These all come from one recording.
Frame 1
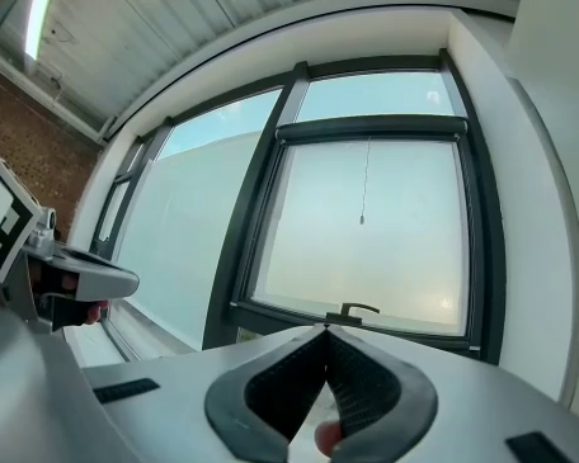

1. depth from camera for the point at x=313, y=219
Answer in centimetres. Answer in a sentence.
From the viewpoint of this photo, the point at x=313, y=219 is 76.2 cm away.
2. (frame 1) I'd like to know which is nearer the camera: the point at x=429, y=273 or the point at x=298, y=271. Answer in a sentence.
Of the point at x=429, y=273 and the point at x=298, y=271, the camera is closer to the point at x=429, y=273.
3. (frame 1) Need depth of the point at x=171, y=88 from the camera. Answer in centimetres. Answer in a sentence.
The estimated depth of the point at x=171, y=88 from the camera is 144.9 cm.
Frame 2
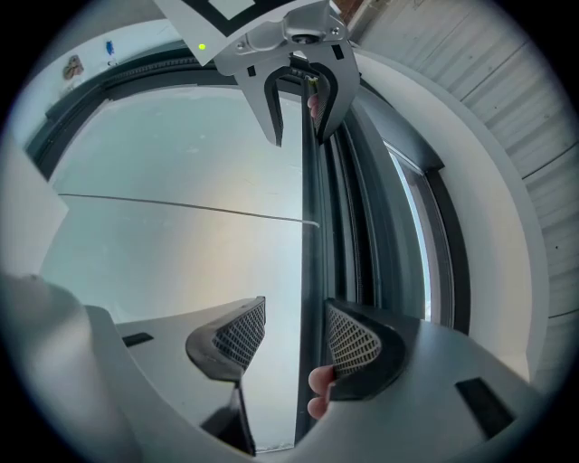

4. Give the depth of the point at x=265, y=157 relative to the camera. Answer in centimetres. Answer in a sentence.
Judging by eye, the point at x=265, y=157 is 21.1 cm from the camera.
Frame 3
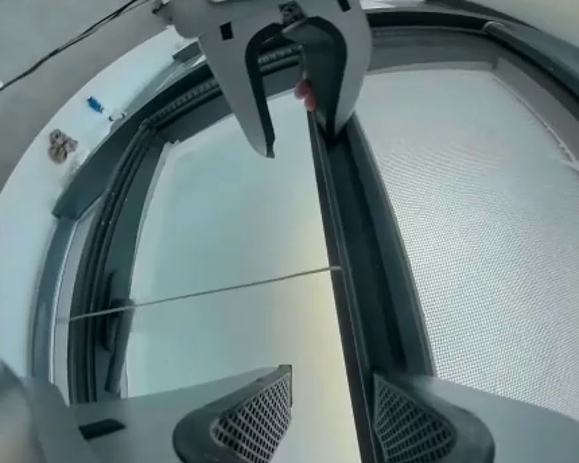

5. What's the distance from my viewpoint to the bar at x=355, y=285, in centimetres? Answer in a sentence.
In camera coordinates, the bar at x=355, y=285 has a depth of 10.9 cm.
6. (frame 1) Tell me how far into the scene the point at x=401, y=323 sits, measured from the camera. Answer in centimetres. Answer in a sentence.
The depth at the point at x=401, y=323 is 50.5 cm.
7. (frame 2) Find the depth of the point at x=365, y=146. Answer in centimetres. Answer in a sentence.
Measured from the camera, the point at x=365, y=146 is 13.2 cm away.
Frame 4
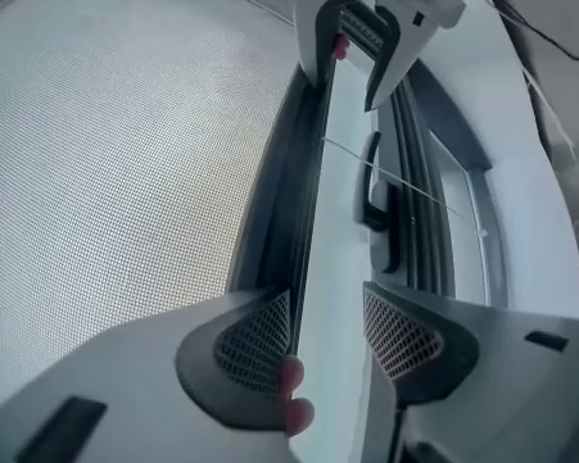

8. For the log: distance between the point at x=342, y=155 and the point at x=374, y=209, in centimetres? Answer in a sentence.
Taking depth into account, the point at x=342, y=155 and the point at x=374, y=209 are 9.7 cm apart.
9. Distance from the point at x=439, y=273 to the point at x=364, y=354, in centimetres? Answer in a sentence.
Taking depth into account, the point at x=364, y=354 and the point at x=439, y=273 are 12.8 cm apart.
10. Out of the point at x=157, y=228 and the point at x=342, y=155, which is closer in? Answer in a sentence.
Comparing how far the point at x=157, y=228 and the point at x=342, y=155 are from the camera, the nearer is the point at x=157, y=228.
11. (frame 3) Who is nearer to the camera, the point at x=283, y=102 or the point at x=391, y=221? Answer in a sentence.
Comparing the point at x=283, y=102 with the point at x=391, y=221, the nearer to the camera is the point at x=391, y=221.
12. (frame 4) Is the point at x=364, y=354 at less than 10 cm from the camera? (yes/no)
No
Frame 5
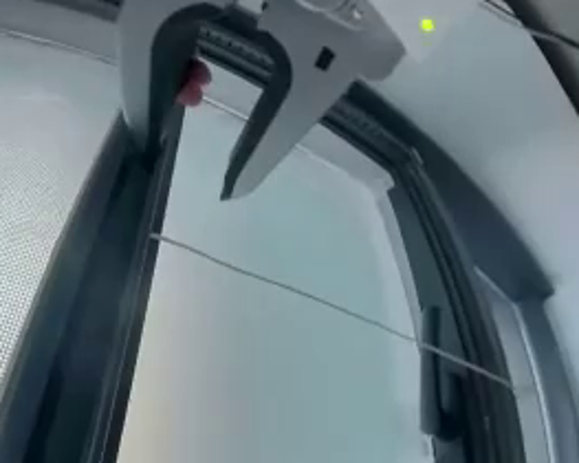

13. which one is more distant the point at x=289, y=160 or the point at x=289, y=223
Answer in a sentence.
In this photo, of the point at x=289, y=160 and the point at x=289, y=223, the more distant one is the point at x=289, y=160.
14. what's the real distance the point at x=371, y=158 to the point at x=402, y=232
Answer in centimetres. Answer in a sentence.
Going straight from the point at x=371, y=158 to the point at x=402, y=232 covers 12.2 cm.
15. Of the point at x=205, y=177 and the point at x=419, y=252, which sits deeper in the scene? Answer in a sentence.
Of the point at x=205, y=177 and the point at x=419, y=252, the more remote from the camera is the point at x=419, y=252.
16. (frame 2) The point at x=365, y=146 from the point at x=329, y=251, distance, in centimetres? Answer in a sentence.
The actual distance between the point at x=365, y=146 and the point at x=329, y=251 is close to 12.8 cm.
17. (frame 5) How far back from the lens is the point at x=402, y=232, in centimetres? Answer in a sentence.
The image puts the point at x=402, y=232 at a depth of 52.9 cm.
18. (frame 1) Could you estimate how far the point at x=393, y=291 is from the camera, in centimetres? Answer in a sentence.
The point at x=393, y=291 is at a depth of 55.0 cm.
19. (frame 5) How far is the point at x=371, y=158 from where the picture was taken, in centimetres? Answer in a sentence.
Measured from the camera, the point at x=371, y=158 is 56.1 cm away.
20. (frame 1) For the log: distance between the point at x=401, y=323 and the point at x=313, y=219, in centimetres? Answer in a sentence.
The 3D distance between the point at x=401, y=323 and the point at x=313, y=219 comes to 50.1 cm.
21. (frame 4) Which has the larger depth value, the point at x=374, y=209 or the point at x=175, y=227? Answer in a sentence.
When the point at x=374, y=209 and the point at x=175, y=227 are compared by camera distance, the farther is the point at x=374, y=209.
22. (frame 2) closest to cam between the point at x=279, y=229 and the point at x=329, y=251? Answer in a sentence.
Of the point at x=329, y=251 and the point at x=279, y=229, the one nearer the lens is the point at x=329, y=251.
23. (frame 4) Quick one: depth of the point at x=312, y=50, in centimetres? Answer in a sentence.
The point at x=312, y=50 lies at roughly 11.1 cm from the camera.
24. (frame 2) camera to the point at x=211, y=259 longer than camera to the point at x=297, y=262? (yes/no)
No
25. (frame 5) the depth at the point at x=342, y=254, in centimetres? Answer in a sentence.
Judging by eye, the point at x=342, y=254 is 41.0 cm from the camera.
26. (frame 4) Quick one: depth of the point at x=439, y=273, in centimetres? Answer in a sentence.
Seen from the camera, the point at x=439, y=273 lies at a depth of 17.7 cm.
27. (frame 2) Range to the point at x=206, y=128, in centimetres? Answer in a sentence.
Measured from the camera, the point at x=206, y=128 is 19.1 cm away.
